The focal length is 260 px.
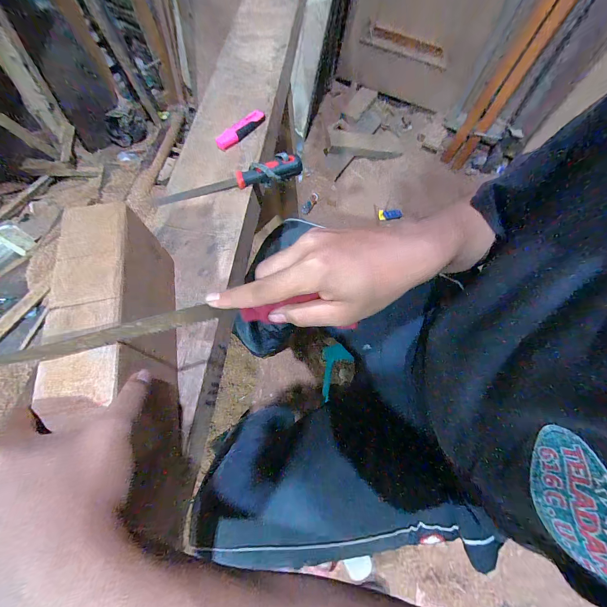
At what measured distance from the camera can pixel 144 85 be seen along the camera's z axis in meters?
1.545

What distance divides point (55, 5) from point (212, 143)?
4.935 ft

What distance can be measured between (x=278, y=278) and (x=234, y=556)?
15.37 inches

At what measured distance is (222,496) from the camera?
15.02 inches

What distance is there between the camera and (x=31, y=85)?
3.396 ft

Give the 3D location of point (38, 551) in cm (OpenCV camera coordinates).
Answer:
(-13.1, 12.2, 13.0)

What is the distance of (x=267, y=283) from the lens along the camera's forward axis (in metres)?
0.195

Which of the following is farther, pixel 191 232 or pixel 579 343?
pixel 191 232

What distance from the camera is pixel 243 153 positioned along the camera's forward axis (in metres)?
0.460

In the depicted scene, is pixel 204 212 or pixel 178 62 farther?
pixel 178 62

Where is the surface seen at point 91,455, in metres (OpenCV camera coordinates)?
(-0.134, 0.096, 0.166)

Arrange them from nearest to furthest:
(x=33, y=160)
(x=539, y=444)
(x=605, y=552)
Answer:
(x=605, y=552), (x=539, y=444), (x=33, y=160)

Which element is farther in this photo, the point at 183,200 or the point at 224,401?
the point at 224,401

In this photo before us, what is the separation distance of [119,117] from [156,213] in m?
1.629

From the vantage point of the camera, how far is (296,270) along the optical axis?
0.605 ft

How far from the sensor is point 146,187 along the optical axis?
1.123 meters

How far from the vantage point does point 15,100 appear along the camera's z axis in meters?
1.032

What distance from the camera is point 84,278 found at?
236 mm

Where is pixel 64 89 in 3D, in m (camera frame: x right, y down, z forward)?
(-1.145, -1.025, 1.257)

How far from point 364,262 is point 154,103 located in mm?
2088

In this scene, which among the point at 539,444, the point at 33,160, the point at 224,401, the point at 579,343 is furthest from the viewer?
the point at 33,160

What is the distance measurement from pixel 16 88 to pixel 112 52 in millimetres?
604

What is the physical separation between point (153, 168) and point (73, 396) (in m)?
1.367
